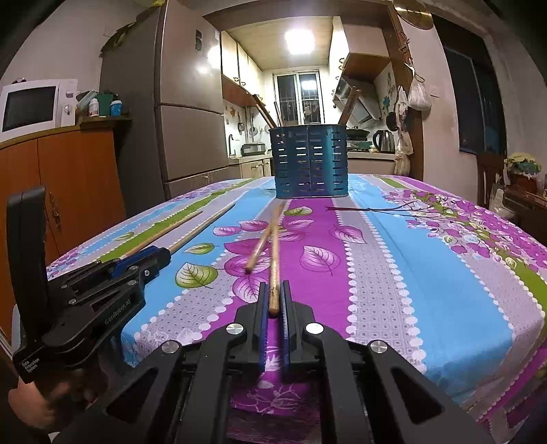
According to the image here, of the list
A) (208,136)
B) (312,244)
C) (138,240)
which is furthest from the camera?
(208,136)

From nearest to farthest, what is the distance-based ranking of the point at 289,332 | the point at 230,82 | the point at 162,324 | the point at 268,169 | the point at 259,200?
the point at 289,332 → the point at 162,324 → the point at 259,200 → the point at 230,82 → the point at 268,169

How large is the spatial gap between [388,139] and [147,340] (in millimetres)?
1890

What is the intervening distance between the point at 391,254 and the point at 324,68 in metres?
3.78

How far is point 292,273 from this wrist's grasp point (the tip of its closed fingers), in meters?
0.03

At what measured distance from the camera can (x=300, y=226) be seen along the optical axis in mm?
252

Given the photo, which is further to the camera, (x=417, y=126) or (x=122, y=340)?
(x=417, y=126)

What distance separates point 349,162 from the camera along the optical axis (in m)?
1.48

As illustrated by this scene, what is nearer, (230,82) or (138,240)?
(138,240)

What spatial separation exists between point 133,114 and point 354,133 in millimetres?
1977

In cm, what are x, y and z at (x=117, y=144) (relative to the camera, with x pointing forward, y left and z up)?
(81.5, 82.0, 46.3)

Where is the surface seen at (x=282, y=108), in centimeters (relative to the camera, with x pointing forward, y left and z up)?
(314.4, -16.5, 210.9)

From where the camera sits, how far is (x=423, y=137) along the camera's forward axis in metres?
1.03

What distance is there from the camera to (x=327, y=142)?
0.35m

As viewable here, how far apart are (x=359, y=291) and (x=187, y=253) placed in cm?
17.1

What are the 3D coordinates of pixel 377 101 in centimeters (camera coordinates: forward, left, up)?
(170.6, -111.0, 138.1)

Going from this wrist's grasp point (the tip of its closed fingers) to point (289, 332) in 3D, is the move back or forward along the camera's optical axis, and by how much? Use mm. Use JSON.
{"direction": "back", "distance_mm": 51}

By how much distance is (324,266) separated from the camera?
164mm

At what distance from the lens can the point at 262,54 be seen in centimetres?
217.2

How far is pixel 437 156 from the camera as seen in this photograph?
41.40 inches

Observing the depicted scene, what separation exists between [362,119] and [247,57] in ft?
5.67

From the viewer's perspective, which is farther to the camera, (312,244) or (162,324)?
(312,244)

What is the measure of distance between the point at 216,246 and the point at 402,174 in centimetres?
147.0

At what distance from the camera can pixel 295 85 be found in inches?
115.91

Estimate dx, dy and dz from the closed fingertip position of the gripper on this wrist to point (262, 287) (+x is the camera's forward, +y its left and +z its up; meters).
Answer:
(-0.014, 0.007, 0.006)

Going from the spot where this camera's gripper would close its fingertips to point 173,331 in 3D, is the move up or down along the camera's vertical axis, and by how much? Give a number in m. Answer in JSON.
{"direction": "down", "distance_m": 0.023}

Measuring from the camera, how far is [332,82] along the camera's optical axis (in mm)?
2510
